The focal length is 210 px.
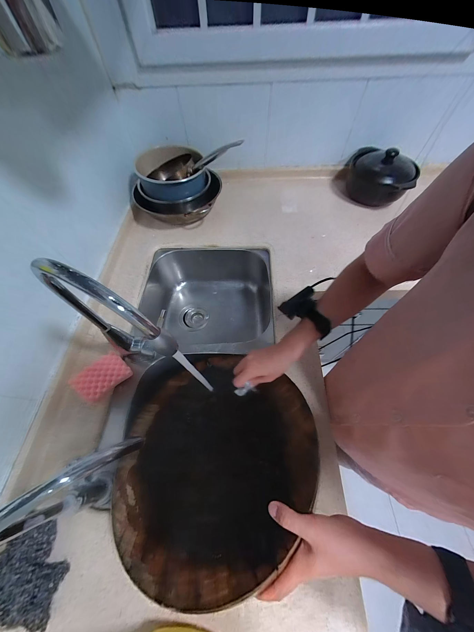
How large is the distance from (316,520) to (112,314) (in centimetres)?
59.1

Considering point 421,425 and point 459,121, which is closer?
point 421,425

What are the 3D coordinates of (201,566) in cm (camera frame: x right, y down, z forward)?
(-4.5, 31.8, 26.5)

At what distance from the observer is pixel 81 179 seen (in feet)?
2.04

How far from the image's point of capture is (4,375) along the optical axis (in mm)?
371

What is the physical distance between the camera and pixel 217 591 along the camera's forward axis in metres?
0.25

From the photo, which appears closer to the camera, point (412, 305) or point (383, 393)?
point (412, 305)

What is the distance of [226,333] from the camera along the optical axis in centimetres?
75.3

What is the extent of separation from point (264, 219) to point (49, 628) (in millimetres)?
1057

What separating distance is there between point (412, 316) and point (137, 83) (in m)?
1.00

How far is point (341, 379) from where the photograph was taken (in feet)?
1.26

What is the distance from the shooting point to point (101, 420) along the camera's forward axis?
0.45 metres

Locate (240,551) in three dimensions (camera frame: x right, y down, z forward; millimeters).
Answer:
(4, 302, 267)

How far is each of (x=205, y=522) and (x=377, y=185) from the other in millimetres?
1084

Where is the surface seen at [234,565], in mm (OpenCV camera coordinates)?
(-3, 310, 259)

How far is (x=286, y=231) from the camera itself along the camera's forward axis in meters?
0.76

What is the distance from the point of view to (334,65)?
67.9cm

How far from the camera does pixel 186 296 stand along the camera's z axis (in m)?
0.82

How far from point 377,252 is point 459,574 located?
371 mm

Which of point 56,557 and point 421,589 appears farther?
point 56,557

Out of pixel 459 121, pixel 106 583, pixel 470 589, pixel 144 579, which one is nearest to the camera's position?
pixel 470 589

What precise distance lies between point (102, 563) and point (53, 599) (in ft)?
0.22

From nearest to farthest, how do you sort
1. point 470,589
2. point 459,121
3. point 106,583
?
point 470,589
point 106,583
point 459,121
